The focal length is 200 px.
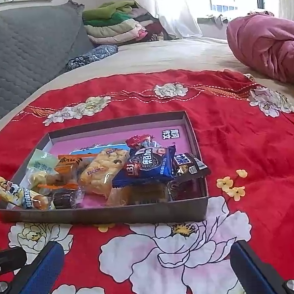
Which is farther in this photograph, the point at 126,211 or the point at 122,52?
the point at 122,52

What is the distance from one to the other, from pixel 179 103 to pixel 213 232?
33.5 cm

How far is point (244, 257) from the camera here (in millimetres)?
84

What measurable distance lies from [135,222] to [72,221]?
0.081 meters

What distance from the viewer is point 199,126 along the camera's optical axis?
38.8 centimetres

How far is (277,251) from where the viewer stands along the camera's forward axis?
0.511 feet

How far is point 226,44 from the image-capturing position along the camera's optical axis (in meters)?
1.263

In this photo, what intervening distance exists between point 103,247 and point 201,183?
0.138m

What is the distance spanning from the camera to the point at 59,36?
1242mm

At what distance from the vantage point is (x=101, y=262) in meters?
0.187

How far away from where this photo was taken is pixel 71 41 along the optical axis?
1385 millimetres

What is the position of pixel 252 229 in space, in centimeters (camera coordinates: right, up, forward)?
(11.3, -8.4, 18.3)

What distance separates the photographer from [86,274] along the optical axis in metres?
0.176

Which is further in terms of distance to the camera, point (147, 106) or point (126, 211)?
point (147, 106)

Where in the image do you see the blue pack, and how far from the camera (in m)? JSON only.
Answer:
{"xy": [149, 164], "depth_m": 0.218}

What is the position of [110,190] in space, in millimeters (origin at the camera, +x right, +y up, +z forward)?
(-46, -53, 248)

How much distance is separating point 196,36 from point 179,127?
2.428 meters

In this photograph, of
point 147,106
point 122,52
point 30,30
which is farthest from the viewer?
point 122,52
